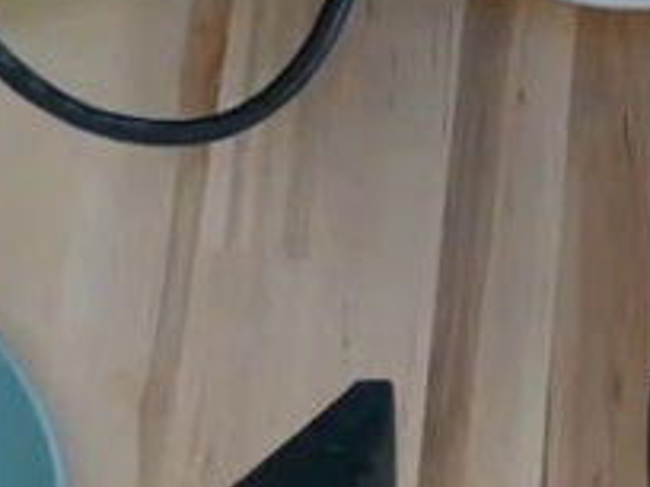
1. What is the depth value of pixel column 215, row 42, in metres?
0.397 metres
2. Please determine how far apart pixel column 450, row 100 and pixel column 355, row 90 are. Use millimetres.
36 millimetres
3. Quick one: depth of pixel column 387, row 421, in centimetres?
9.3 centimetres
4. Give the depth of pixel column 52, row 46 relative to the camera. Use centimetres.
39.7 centimetres
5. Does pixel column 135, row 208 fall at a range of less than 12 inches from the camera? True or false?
false
